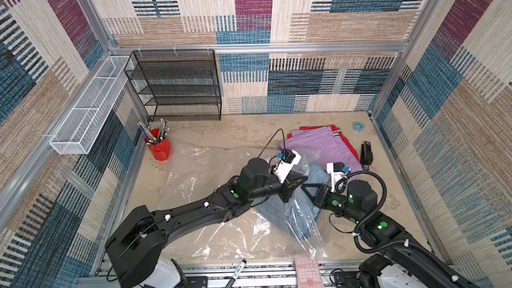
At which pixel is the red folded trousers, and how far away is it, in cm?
(335, 129), 110.5 cm
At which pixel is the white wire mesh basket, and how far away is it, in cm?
(79, 130), 72.5 cm
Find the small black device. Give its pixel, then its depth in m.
(366, 159), 1.001 m
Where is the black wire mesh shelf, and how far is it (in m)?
(175, 84), 1.118 m
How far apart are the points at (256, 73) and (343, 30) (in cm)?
39.1
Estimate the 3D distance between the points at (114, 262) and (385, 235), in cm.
58.6
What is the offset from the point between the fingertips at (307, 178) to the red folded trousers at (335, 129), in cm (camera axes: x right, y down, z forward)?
21.8, -16.6, 37.6
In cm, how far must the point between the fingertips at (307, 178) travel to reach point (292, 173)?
6.3
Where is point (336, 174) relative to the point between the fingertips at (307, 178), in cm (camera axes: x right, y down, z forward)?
8.5, -1.4, -1.1
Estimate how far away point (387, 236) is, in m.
0.560
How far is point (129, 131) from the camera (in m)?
1.106
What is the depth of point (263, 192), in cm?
64.8
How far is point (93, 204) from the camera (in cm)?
84.9
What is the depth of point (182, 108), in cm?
121.7
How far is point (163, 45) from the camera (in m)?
0.950
